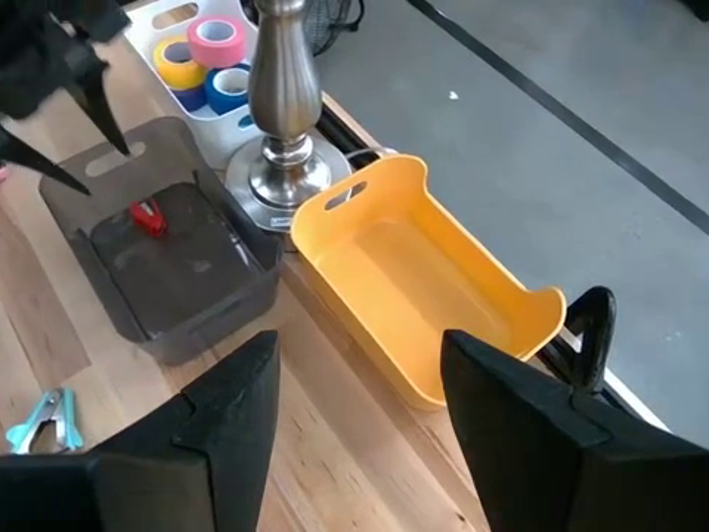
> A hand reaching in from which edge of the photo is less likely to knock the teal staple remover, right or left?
right
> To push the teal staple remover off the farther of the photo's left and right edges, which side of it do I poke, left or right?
left
